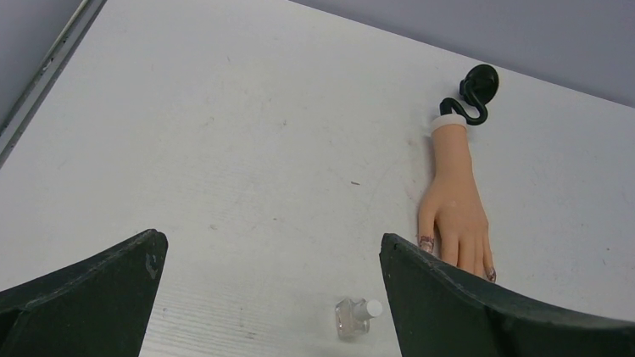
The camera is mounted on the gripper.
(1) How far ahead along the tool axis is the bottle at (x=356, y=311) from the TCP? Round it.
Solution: 6 cm
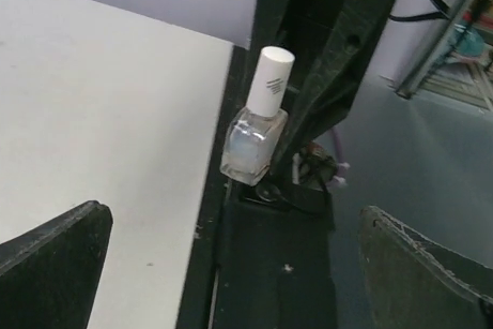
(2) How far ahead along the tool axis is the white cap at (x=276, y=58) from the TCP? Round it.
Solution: 9 cm
